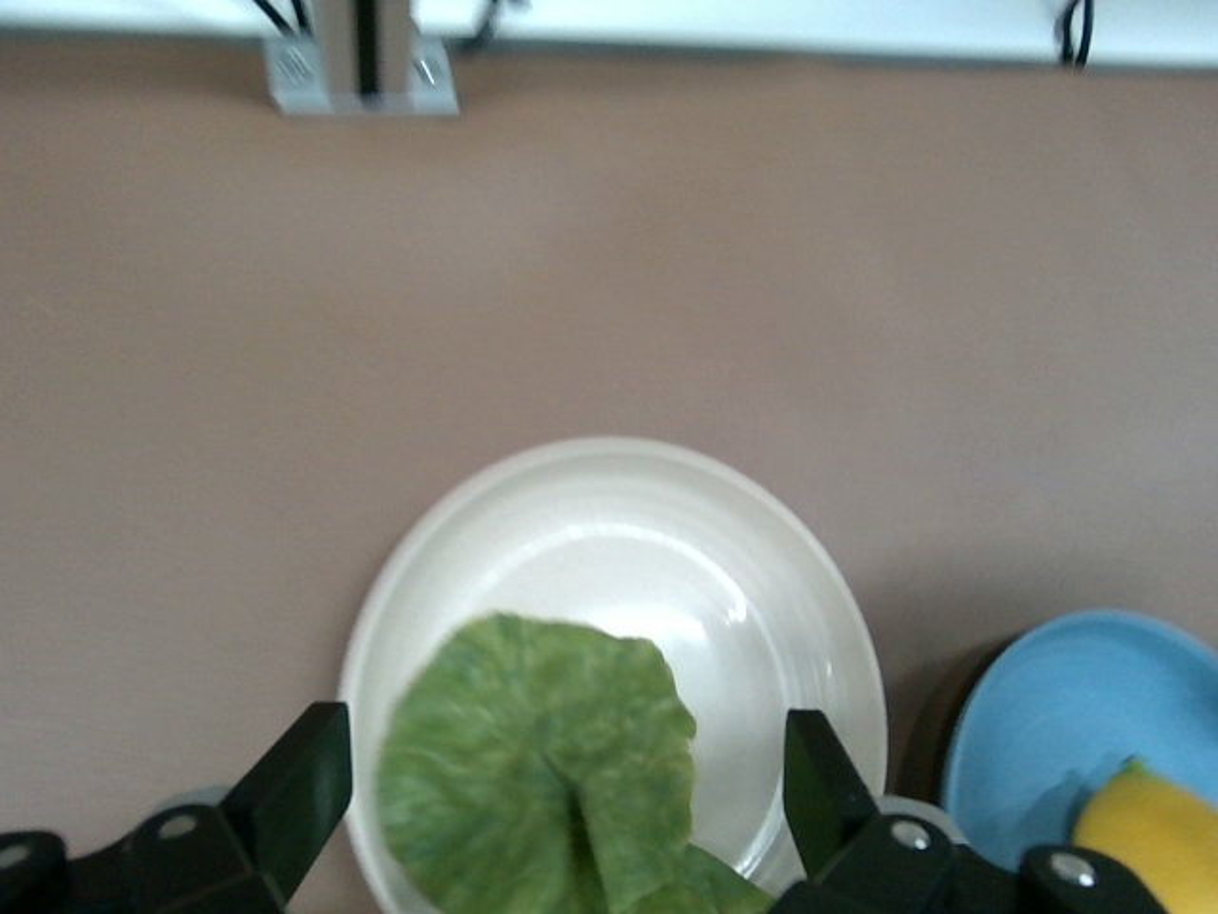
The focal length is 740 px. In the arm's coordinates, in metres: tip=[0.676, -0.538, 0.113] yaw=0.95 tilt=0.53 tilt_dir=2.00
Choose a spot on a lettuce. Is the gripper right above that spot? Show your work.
Lettuce: pixel (545, 764)
Spot straight below the gripper: (507, 747)
Gap right in the picture ≈ 0.013 m
Gap up in the picture ≈ -0.006 m
Picture right, in the arm's axes = (cos(yaw), sin(yaw)) = (cos(0.95), sin(0.95)) = (0.582, 0.813)
Picture up, in the arm's axes = (-sin(yaw), cos(yaw)) = (-0.813, 0.582)
Move = gap right × picture right + gap up × picture up = 0.013 × (0.582, 0.813) + (-0.006) × (-0.813, 0.582) = (0.012, 0.007) m
Target = tip + move = (0.676, -0.538) + (0.012, 0.007) = (0.688, -0.531) m
Length of the move = √(0.012² + 0.007²) = 0.014 m
Lined up (within 0.02 m)? 0.014 < 0.02, so yes
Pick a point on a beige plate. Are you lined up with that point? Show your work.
Beige plate: pixel (630, 494)
Spot straight below the gripper: (507, 747)
Gap right in the picture ≈ 0.046 m
Gap up in the picture ≈ 0.093 m
Picture right, in the arm's axes = (cos(yaw), sin(yaw)) = (cos(0.95), sin(0.95)) = (0.582, 0.813)
Picture up, in the arm's axes = (-sin(yaw), cos(yaw)) = (-0.813, 0.582)
Move = gap right × picture right + gap up × picture up = 0.046 × (0.582, 0.813) + 0.093 × (-0.813, 0.582) = (-0.049, 0.092) m
Target = tip + move = (0.676, -0.538) + (-0.049, 0.092) = (0.627, -0.446) m
Length of the move = √((-0.049)² + 0.092²) = 0.104 m
Lined up (within 0.02 m)? 0.104 ≥ 0.02, so no
